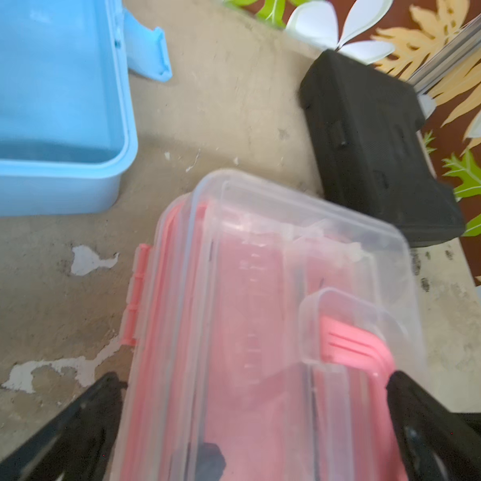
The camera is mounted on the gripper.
the blue handle seen at (147, 57) left or right of hand: left
axial distance tip to the blue handle seen at (147, 57) (centimetres): 22.0
